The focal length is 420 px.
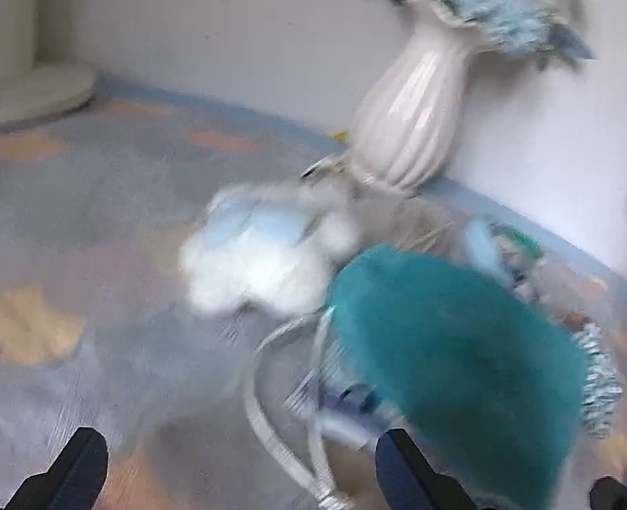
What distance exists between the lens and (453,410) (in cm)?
13.8

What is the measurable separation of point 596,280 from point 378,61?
1.302 ft

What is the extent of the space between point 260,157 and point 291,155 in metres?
0.04

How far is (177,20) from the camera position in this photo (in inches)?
13.71

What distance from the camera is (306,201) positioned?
0.609 feet

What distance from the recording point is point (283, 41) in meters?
0.37

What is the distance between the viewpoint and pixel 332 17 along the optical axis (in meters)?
0.36

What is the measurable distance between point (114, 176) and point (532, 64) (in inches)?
17.30

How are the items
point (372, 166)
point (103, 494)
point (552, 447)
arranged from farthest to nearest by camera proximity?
point (372, 166)
point (552, 447)
point (103, 494)

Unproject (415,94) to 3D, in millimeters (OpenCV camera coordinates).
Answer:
(83, -127, 307)

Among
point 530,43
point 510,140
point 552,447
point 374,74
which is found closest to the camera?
point 552,447

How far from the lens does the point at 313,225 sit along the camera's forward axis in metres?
0.17

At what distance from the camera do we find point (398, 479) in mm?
93

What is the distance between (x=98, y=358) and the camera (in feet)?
0.46

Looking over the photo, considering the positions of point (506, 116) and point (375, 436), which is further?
point (506, 116)

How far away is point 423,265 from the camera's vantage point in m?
0.17

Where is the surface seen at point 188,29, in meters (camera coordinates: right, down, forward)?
(-0.110, -0.226, 0.355)

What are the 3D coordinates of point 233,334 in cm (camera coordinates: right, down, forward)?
(-3.4, 3.4, 17.5)

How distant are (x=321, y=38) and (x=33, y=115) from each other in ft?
0.89

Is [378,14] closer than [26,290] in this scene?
No

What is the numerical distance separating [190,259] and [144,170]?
0.337ft

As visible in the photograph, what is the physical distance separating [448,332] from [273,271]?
72 mm

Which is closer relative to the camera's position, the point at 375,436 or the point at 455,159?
the point at 375,436
